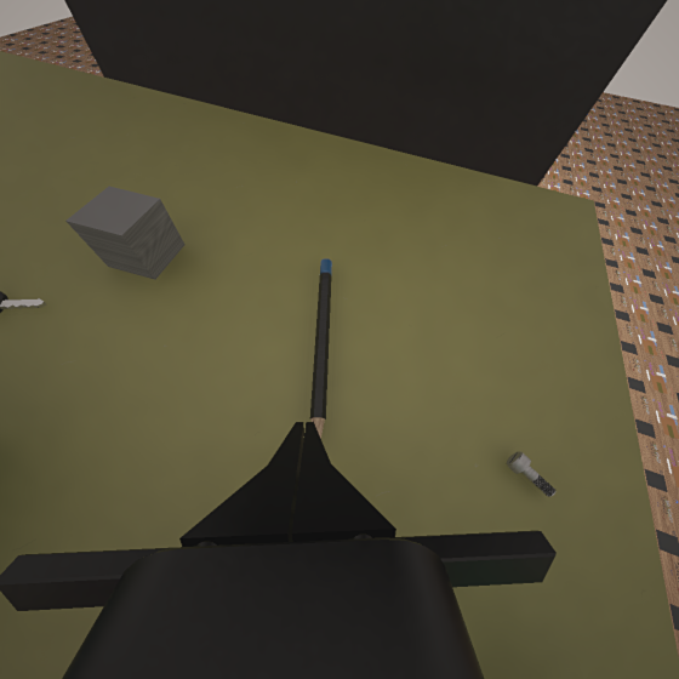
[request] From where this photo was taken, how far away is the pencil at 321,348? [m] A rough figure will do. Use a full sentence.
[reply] The pencil at 321,348 lies at roughly 0.18m from the camera.
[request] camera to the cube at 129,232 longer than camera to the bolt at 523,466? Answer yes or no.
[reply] Yes.
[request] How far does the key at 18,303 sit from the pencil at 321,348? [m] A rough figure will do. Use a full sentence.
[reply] The Euclidean distance from the pencil at 321,348 to the key at 18,303 measures 0.21m.
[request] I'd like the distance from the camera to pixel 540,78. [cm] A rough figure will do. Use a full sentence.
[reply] The camera is separated from pixel 540,78 by 40cm.
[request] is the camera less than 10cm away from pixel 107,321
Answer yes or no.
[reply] No.
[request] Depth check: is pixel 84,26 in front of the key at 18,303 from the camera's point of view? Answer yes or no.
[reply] No.
